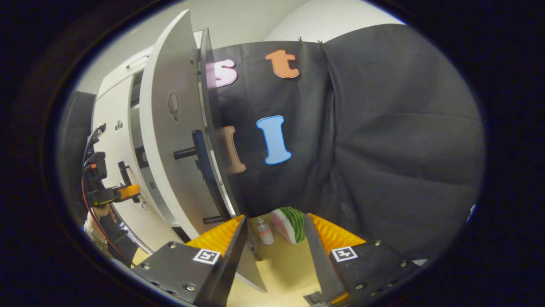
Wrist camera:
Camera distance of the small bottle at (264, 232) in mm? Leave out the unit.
455

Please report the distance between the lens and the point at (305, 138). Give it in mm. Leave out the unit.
714

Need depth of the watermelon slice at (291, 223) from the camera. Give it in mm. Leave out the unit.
464

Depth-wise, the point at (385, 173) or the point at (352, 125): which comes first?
point at (385, 173)

